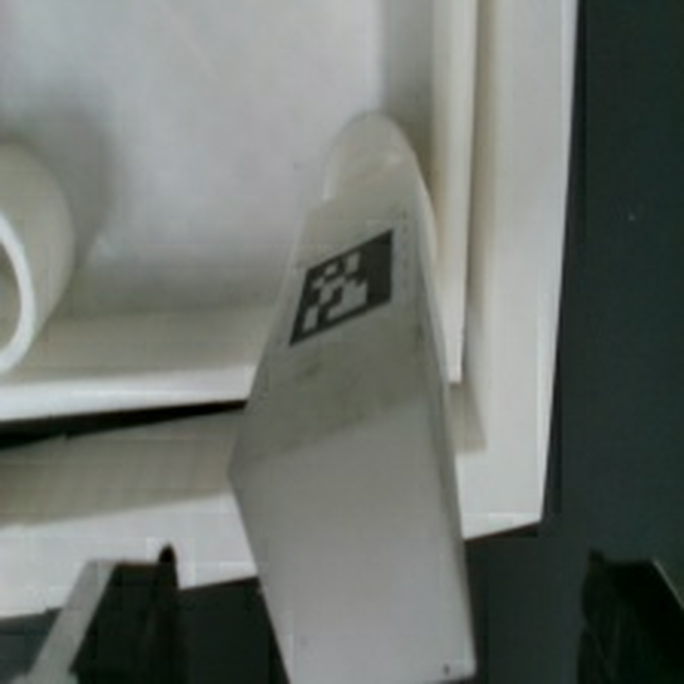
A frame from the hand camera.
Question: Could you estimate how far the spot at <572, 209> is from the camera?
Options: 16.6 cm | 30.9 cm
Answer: 16.6 cm

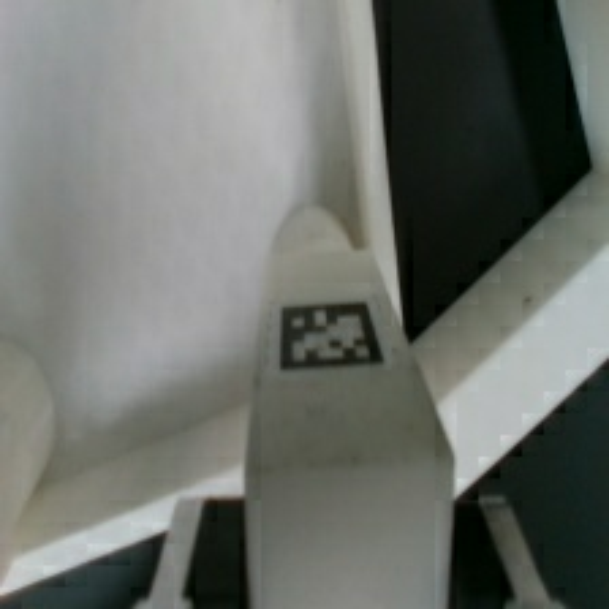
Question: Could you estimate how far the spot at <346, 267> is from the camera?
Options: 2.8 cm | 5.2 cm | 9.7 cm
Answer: 9.7 cm

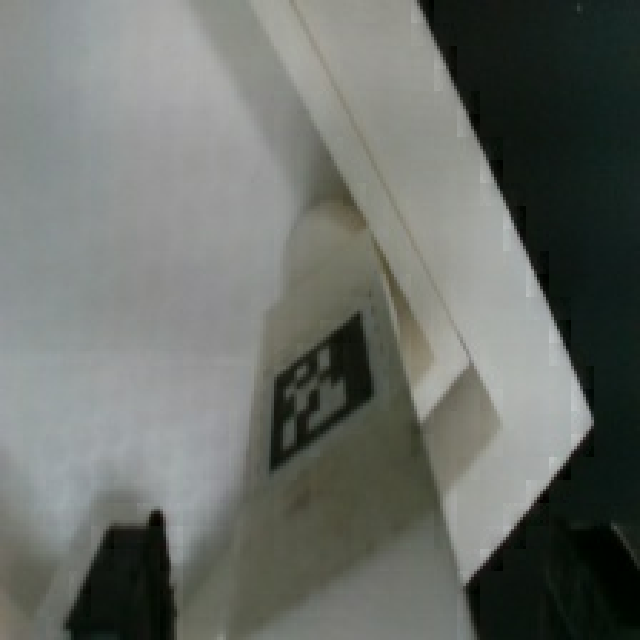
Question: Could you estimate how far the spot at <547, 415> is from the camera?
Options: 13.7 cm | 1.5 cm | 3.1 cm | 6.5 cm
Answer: 13.7 cm

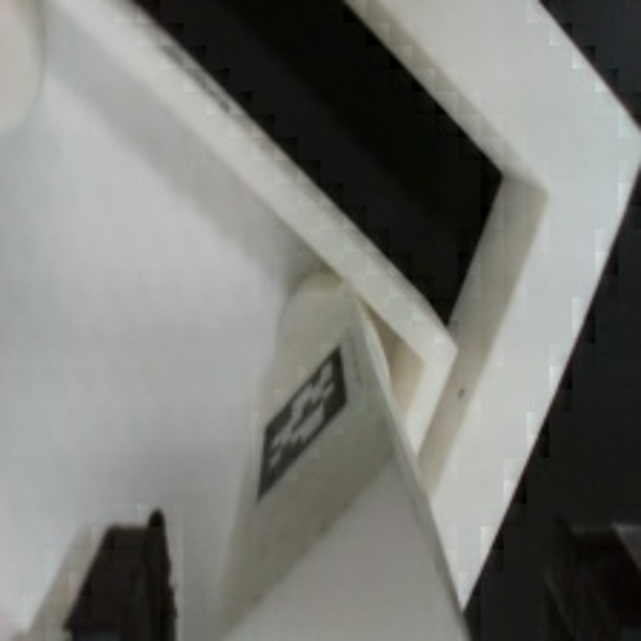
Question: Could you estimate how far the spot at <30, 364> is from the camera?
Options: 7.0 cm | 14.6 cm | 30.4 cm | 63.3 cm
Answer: 14.6 cm

